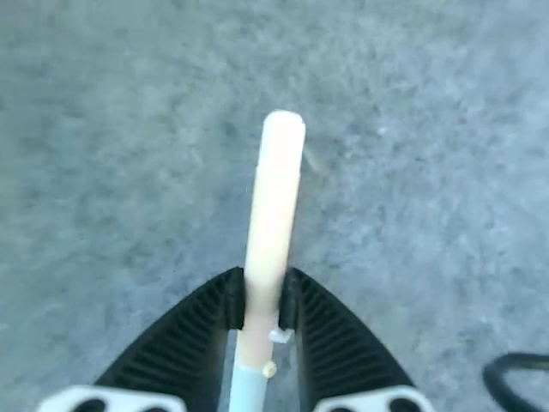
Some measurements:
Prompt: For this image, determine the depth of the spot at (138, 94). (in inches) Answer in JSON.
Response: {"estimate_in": 5.2}

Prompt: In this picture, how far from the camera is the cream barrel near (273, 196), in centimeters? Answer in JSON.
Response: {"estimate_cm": 11.6}

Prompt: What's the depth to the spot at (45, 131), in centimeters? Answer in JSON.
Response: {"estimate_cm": 14.4}

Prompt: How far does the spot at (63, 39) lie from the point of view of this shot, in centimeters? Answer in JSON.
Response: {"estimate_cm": 13.1}

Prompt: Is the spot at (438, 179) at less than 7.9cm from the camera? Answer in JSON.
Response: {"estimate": false}

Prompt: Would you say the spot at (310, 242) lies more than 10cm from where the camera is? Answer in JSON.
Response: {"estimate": true}

